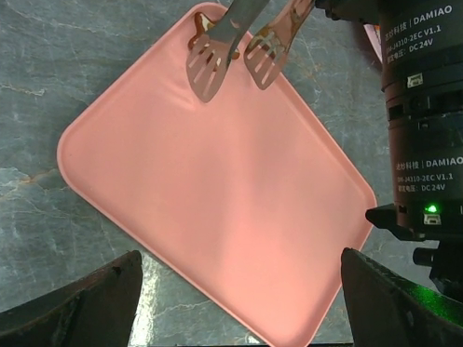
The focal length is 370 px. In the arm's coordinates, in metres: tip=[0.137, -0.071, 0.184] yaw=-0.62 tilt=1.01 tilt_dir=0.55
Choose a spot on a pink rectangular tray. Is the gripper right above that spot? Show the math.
Pink rectangular tray: pixel (234, 187)
Spot straight below the gripper: (127, 244)
Offset right in the picture ≈ 0.100 m
Offset up in the picture ≈ 0.052 m
Picture right, in the arm's axes = (cos(yaw), sin(yaw)) = (cos(-0.62), sin(-0.62)) = (0.814, -0.581)
Picture up, in the arm's axes = (-sin(yaw), cos(yaw)) = (0.581, 0.814)
Move = offset right × picture right + offset up × picture up = 0.100 × (0.814, -0.581) + 0.052 × (0.581, 0.814) = (0.112, -0.016) m
New position = tip + move = (0.137, -0.071) + (0.112, -0.016) = (0.249, -0.087) m
Length of the move = √(0.112² + (-0.016)²) = 0.113 m
Lined up (within 0.02 m)? 0.113 ≥ 0.02, so no
